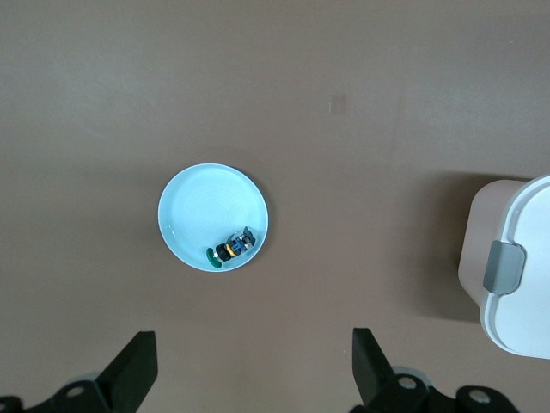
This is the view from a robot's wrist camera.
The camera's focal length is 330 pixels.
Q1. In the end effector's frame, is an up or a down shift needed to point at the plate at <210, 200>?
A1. up

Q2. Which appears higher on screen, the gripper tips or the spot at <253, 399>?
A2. the gripper tips

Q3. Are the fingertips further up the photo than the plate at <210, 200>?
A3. no

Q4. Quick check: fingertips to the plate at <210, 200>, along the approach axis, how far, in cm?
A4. 39.9 cm

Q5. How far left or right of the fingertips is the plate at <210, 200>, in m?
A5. left 0.102 m

